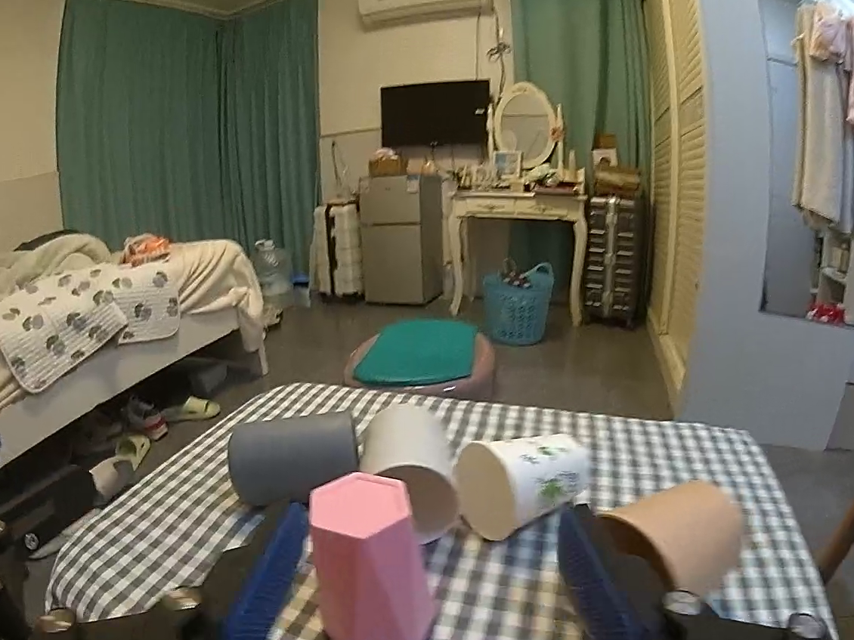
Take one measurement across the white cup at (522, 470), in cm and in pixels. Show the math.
Actual span ≈ 5.9 cm
Opposite edges: (519, 438), (527, 523)
Span in the image = sqrt((527 - 519)^2 + (523 - 438)^2) = 85 px
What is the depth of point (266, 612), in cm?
9.0
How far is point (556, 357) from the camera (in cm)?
204.2
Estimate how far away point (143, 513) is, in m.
0.340
